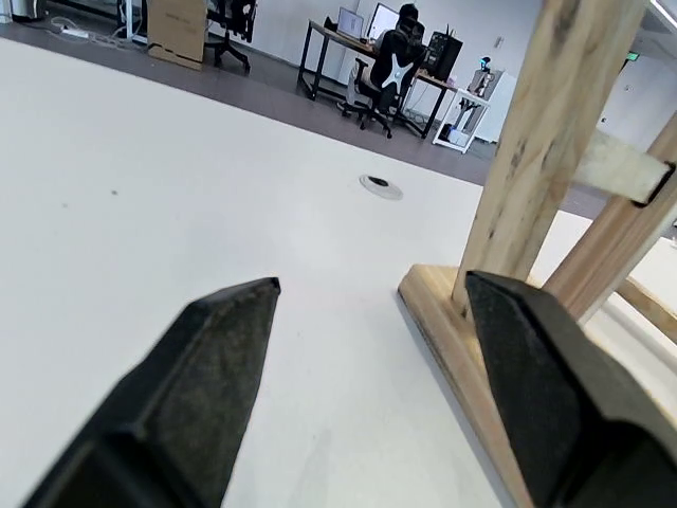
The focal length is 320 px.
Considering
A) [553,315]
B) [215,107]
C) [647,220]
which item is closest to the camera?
[553,315]

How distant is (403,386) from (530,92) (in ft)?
0.514

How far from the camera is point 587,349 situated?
0.058 metres

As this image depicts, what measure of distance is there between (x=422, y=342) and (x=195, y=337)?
17.4 centimetres

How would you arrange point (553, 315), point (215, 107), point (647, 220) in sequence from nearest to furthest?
point (553, 315) → point (647, 220) → point (215, 107)

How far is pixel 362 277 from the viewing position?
24.2 cm

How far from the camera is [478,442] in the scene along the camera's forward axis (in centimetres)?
16.9

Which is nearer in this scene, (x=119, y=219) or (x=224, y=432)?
(x=224, y=432)

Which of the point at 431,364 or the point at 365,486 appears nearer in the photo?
the point at 365,486

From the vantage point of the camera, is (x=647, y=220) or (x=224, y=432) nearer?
(x=224, y=432)

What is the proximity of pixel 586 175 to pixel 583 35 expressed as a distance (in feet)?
0.191

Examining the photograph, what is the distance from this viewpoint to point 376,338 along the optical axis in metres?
0.199

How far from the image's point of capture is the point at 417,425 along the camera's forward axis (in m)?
0.164

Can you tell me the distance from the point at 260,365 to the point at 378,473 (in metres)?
0.090

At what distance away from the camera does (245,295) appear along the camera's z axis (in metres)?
0.078

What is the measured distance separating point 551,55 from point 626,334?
0.323 meters

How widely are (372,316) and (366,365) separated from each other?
40 mm

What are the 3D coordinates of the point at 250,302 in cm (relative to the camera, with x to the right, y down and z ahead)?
(-2.7, 0.8, 8.0)

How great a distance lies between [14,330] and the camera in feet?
0.421

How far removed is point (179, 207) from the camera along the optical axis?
0.738 feet

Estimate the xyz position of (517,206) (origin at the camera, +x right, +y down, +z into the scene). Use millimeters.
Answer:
(76, -30, 152)

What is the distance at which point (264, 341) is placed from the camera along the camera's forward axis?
0.293 ft

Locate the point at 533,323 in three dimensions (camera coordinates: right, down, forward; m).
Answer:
(0.035, 0.010, 0.063)
